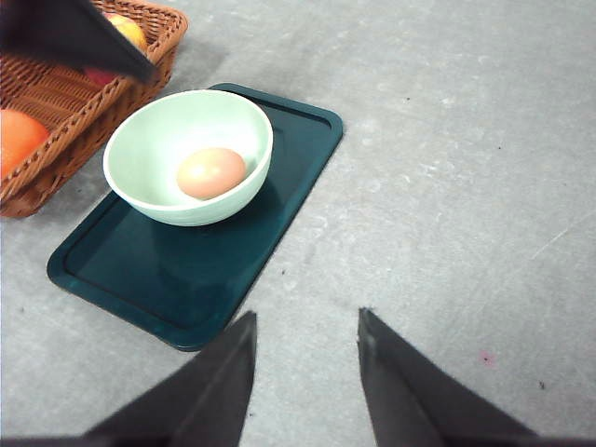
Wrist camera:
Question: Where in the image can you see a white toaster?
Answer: Not in frame

Question: Can you see the egg?
Answer: Yes

Question: Please tell me the depth of the surface at (231, 225) as seen from the camera. Give it in centimeters. Number only.
Answer: 36

